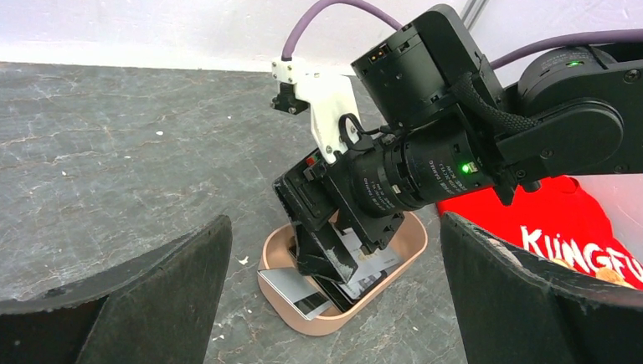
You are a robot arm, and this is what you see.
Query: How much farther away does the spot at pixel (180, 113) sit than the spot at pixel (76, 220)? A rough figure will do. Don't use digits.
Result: Fifteen centimetres
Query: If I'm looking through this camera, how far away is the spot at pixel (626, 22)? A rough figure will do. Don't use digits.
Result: Fifty-seven centimetres
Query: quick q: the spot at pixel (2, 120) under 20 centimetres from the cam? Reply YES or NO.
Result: NO
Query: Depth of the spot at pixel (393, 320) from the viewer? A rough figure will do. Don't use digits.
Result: Thirty-six centimetres
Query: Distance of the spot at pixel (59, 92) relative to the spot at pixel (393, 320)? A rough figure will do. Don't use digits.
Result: Forty-seven centimetres
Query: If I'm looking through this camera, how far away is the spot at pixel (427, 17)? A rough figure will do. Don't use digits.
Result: Twenty centimetres
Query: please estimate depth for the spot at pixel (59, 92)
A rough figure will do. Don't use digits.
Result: Forty-five centimetres
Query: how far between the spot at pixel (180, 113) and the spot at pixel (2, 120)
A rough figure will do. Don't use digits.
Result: Eighteen centimetres
